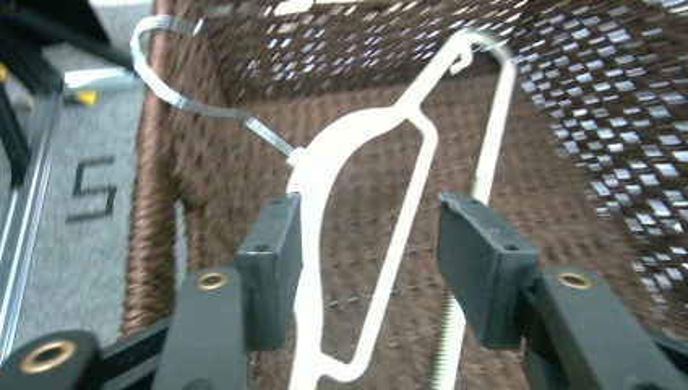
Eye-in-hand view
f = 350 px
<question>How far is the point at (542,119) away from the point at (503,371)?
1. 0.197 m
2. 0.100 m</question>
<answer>1. 0.197 m</answer>
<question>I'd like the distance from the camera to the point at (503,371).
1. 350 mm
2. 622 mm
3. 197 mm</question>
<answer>3. 197 mm</answer>
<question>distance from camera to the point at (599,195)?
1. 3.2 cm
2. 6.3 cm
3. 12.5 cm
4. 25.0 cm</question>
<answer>4. 25.0 cm</answer>
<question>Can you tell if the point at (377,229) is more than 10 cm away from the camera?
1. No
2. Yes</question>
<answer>2. Yes</answer>
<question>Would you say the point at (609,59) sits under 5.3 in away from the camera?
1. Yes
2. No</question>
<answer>2. No</answer>
